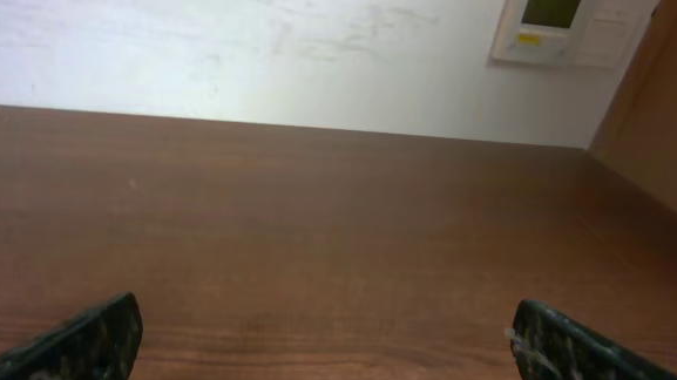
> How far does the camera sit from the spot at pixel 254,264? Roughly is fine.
13 in
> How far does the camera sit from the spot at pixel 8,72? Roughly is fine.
21 in
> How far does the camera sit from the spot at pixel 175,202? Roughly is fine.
16 in
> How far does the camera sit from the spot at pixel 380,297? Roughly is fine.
13 in
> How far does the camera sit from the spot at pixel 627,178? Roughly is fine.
24 in
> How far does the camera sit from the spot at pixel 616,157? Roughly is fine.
26 in
